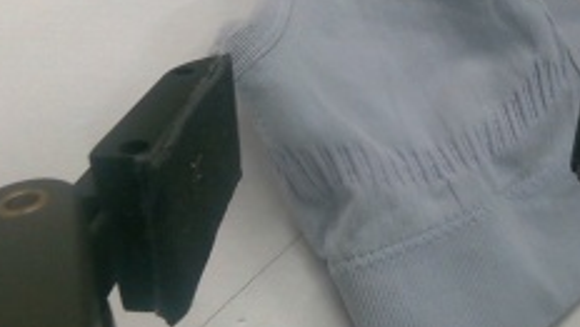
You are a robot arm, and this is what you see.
From where this photo was taken, how far away is the spot at pixel (288, 200), in inches? Answer: 9
How far do you reckon the spot at pixel (368, 151) is from the spot at pixel (551, 230), in inches? Answer: 4
Which is nearer to the camera, would you say: the spot at pixel (388, 6) or the spot at pixel (418, 285)? Answer: spot at pixel (418, 285)
Range to the spot at pixel (368, 151), in inches? Answer: 9
How far is the spot at pixel (418, 285) from the spot at pixel (388, 6), in inches? Answer: 5
